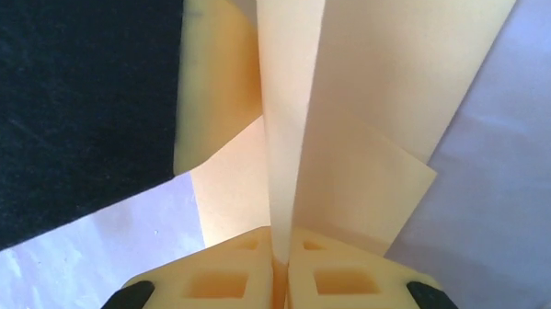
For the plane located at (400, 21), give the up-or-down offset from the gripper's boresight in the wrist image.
0.054 m up.
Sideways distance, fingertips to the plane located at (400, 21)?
0.028 m to the right.
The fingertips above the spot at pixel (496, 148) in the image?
No.
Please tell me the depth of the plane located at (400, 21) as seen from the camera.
0.085 m.
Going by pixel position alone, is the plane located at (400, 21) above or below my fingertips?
Above.
